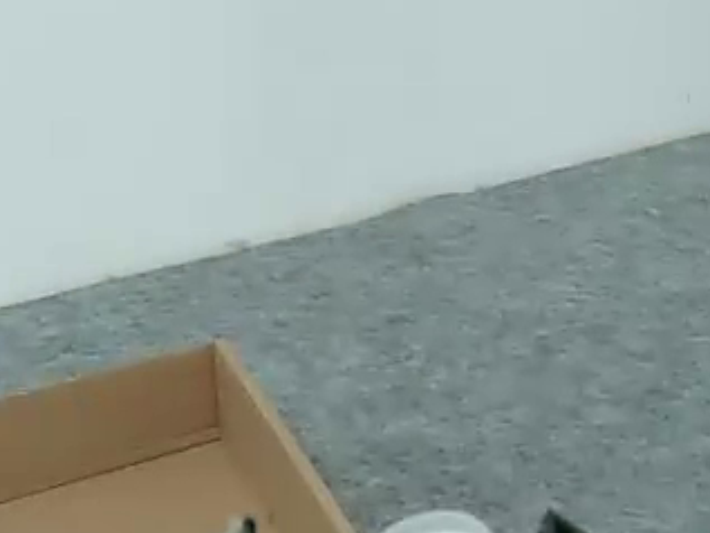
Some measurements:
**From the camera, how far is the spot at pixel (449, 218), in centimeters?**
About 62.0 centimeters

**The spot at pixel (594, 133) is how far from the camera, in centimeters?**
About 70.4 centimeters

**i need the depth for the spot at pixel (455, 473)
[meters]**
About 0.456 meters

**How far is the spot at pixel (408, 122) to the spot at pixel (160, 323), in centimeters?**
About 20.4 centimeters

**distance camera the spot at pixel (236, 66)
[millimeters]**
About 584 millimeters

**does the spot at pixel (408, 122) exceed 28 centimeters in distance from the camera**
Yes

